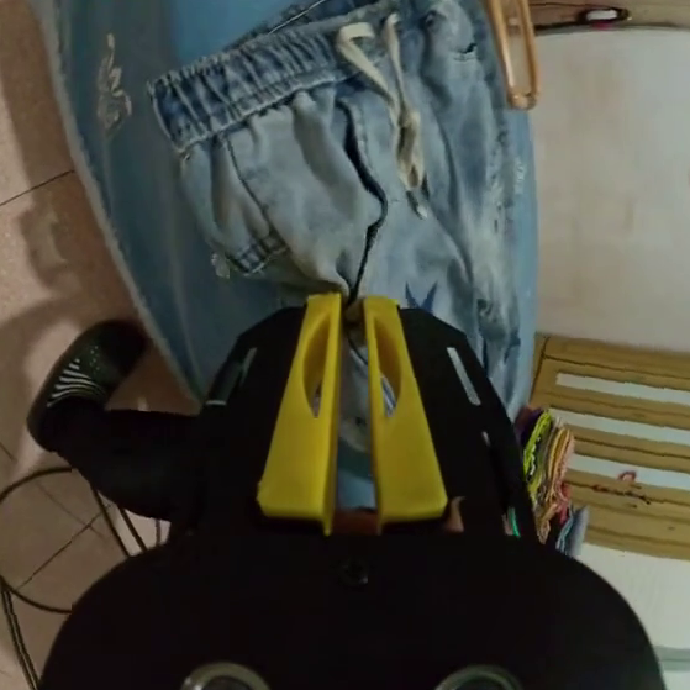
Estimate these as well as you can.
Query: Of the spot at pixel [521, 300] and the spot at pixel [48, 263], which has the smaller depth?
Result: The spot at pixel [48, 263].
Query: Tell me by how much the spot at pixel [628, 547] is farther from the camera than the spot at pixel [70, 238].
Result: 95.2 cm.
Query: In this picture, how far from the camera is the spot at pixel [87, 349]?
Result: 60.7 cm.
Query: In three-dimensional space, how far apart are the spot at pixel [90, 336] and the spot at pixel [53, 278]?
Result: 14.5 cm.
